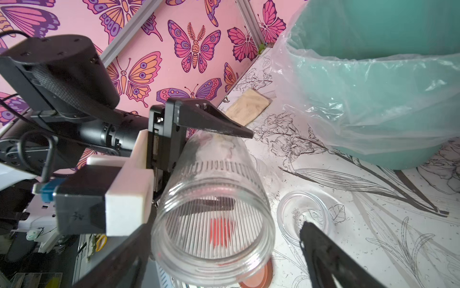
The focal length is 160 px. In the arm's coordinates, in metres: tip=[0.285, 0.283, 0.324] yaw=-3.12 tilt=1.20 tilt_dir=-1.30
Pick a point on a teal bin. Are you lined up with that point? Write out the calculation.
Teal bin: pixel (400, 91)
Spot straight below the gripper: (246, 240)
Gap right in the picture ≈ 0.142 m
Gap up in the picture ≈ 0.109 m
Picture right, in the arm's axes = (cos(yaw), sin(yaw)) = (cos(-3.12), sin(-3.12)) = (-1.000, -0.022)
Picture up, in the arm's axes = (-sin(yaw), cos(yaw)) = (0.022, -1.000)
Move = gap right × picture right + gap up × picture up = 0.142 × (-1.000, -0.022) + 0.109 × (0.022, -1.000) = (-0.140, -0.112) m
Target = tip + move = (0.285, 0.283) + (-0.140, -0.112) = (0.145, 0.171) m
Distance to move = √((-0.140)² + (-0.112)²) = 0.179 m
Lined up (within 0.02 m)? 0.179 ≥ 0.02, so no
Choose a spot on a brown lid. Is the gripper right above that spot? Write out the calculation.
Brown lid: pixel (266, 273)
Spot straight below the gripper: (246, 240)
Gap right in the picture ≈ -0.096 m (as if seen from straight overhead; perspective puts the point's pixel right of the landing spot)
Gap up in the picture ≈ -0.013 m
Picture right, in the arm's axes = (cos(yaw), sin(yaw)) = (cos(-3.12), sin(-3.12)) = (-1.000, -0.022)
Picture up, in the arm's axes = (-sin(yaw), cos(yaw)) = (0.022, -1.000)
Move = gap right × picture right + gap up × picture up = -0.096 × (-1.000, -0.022) + (-0.013) × (0.022, -1.000) = (0.096, 0.015) m
Target = tip + move = (0.285, 0.283) + (0.096, 0.015) = (0.381, 0.298) m
Distance to move = √(0.096² + 0.015²) = 0.097 m
Lined up (within 0.02 m)? 0.097 ≥ 0.02, so no
